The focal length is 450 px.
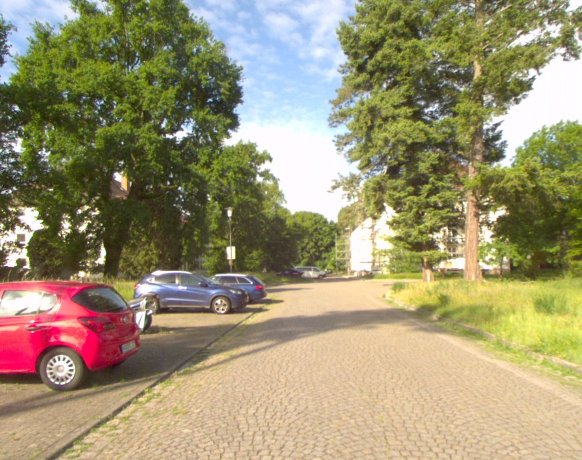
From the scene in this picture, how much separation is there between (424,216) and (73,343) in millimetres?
24883

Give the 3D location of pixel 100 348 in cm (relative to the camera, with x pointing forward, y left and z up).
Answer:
(612, 261, -165)

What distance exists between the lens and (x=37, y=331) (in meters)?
6.09

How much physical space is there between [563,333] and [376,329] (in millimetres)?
4350

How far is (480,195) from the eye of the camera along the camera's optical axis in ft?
88.4

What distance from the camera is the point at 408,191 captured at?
2716cm

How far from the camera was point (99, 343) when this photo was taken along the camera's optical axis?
616 centimetres

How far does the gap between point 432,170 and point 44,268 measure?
4401 cm

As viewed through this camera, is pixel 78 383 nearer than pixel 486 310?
Yes

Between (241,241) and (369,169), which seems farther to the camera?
(241,241)

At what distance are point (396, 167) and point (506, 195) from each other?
25.5 feet

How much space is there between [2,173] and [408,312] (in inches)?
939

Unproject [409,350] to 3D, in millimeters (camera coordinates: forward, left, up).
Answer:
(8571, -2387, -2410)

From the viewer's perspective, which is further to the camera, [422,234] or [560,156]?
[560,156]

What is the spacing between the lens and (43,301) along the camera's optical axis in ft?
20.4

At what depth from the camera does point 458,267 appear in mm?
61456

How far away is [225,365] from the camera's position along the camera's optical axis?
7861 millimetres

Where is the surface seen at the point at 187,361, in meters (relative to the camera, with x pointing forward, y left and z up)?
(8.43, 1.97, -2.53)

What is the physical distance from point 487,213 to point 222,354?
25267 mm

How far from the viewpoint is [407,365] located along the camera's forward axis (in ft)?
23.5

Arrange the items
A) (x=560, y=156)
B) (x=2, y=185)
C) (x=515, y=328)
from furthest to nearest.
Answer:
1. (x=560, y=156)
2. (x=2, y=185)
3. (x=515, y=328)

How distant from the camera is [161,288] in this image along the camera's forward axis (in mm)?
16231

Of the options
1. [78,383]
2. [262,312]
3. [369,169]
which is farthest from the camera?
[369,169]
